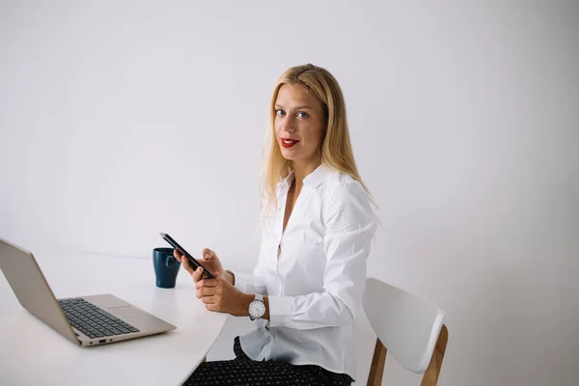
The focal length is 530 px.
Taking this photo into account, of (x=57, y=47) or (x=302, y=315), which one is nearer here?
(x=302, y=315)

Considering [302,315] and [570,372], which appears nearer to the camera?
[302,315]

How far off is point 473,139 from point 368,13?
0.57 m

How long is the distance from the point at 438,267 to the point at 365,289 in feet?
1.47

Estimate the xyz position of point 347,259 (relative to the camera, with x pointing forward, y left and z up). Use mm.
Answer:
(1282, -142, -161)

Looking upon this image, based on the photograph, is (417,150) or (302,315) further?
(417,150)

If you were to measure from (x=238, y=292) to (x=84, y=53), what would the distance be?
1.19 meters

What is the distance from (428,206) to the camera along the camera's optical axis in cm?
182

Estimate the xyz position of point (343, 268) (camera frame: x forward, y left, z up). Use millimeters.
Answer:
(1271, -130, -183)

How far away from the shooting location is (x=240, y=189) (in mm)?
1882

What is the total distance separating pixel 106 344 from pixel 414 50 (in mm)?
1365

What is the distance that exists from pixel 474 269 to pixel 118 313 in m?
1.23

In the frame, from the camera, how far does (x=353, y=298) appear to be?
1.27m

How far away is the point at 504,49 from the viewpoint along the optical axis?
5.84ft

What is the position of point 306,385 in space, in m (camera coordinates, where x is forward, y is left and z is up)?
(1.26, -0.04, -0.46)

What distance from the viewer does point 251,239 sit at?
188cm

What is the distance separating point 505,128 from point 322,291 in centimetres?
89

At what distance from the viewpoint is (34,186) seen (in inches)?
77.0

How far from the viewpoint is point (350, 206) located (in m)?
1.34

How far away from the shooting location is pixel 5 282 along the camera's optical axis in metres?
1.31

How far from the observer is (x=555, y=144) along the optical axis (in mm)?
1787
